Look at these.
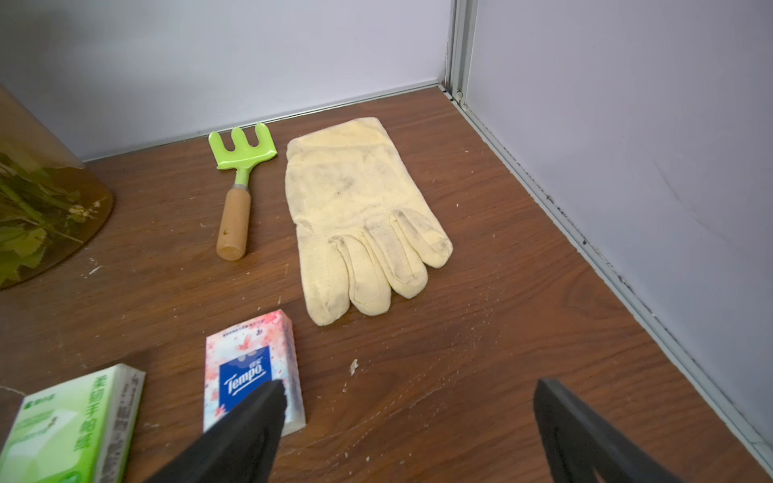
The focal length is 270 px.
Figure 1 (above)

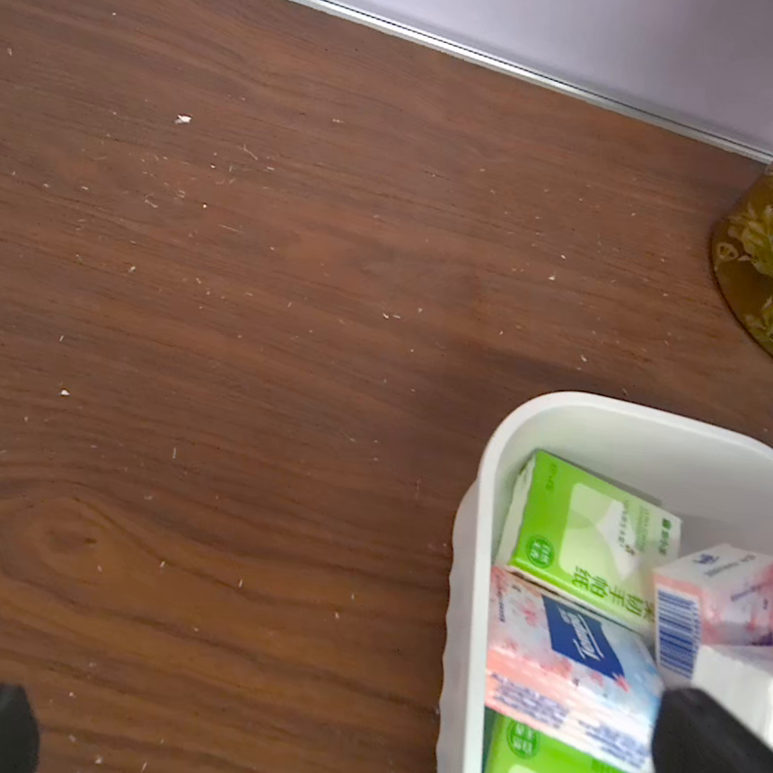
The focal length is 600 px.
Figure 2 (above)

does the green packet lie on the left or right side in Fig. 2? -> right
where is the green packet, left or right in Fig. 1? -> left
